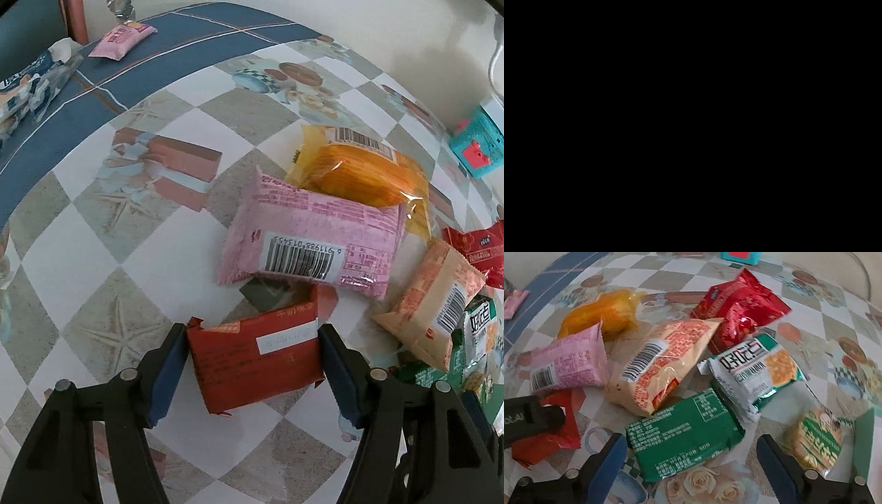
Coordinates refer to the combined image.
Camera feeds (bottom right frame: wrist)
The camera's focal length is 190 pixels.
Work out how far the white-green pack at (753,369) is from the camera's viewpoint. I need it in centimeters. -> 13.7
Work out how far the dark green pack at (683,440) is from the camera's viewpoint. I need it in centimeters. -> 11.5
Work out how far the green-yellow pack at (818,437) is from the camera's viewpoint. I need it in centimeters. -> 11.2
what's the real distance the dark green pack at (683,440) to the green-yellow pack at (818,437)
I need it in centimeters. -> 9.9
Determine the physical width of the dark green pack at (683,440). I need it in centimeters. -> 4.2
